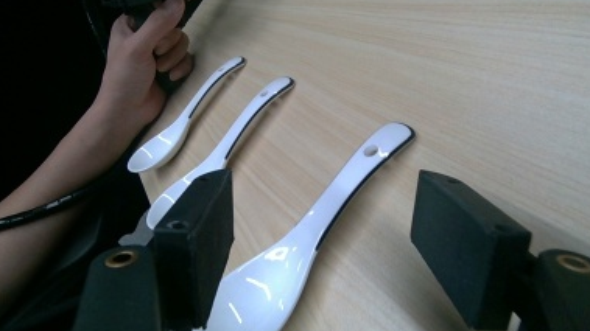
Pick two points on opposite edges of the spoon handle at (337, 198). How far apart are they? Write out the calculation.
Physical size ≈ 7.0 cm
Endpoints: (300, 241), (402, 124)
Size in pixels = √((402 − 300)² + (241 − 124)²) = 155 px
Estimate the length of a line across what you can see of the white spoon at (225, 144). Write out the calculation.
Physical size ≈ 13.5 cm
Endpoints: (148, 226), (290, 77)
Size in pixels = √((290 − 148)² + (226 − 77)²) = 206 px
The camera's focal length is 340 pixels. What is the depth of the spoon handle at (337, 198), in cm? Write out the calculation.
Depth = focal length × physical size / size in pixels = 340 × 7.0 / 155 = 15.4 cm
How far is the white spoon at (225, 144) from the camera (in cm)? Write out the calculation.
Depth = focal length × physical size / size in pixels = 340 × 13.5 / 206 = 22.3 cm
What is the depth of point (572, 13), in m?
0.130
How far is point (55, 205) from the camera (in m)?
0.318
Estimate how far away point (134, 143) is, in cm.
36.5
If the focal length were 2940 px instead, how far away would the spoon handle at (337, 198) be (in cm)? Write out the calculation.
Depth = focal length × physical size / size in pixels = 2940 × 7.0 / 155 = 132.8 cm
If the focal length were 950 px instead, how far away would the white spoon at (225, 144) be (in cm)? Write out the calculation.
Depth = focal length × physical size / size in pixels = 950 × 13.5 / 206 = 62.3 cm
